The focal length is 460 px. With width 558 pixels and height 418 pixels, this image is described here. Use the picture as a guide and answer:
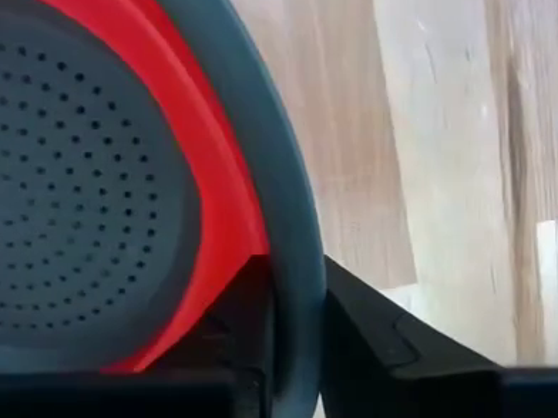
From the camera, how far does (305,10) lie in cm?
14.2

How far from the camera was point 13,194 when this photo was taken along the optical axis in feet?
0.476

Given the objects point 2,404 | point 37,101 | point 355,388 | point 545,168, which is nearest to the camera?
point 2,404

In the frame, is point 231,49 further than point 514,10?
No

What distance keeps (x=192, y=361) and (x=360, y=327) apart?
0.084ft

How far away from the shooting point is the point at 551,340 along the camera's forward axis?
0.583 ft

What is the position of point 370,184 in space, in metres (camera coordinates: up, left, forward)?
(0.009, -0.031, 0.158)

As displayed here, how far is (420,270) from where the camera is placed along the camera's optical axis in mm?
168

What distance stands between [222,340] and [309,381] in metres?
0.030

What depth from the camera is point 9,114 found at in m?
0.137

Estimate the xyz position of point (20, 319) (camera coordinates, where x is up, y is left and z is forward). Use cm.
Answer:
(-3.9, 9.0, 15.7)

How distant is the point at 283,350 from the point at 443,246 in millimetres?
98

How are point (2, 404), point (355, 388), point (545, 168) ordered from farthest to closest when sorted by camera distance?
point (545, 168) > point (355, 388) > point (2, 404)

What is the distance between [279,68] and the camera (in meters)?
0.147

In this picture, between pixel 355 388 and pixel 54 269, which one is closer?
pixel 355 388

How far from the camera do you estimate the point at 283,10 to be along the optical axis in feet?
0.464

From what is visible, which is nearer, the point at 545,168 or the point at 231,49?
the point at 231,49

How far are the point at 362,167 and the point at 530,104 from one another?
5.7cm

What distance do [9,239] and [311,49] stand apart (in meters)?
0.117

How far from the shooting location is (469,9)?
143 mm

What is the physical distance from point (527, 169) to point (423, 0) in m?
0.066

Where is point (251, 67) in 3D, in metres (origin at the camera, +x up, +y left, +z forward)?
(0.025, 0.005, 0.082)

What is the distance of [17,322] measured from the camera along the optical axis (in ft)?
0.516
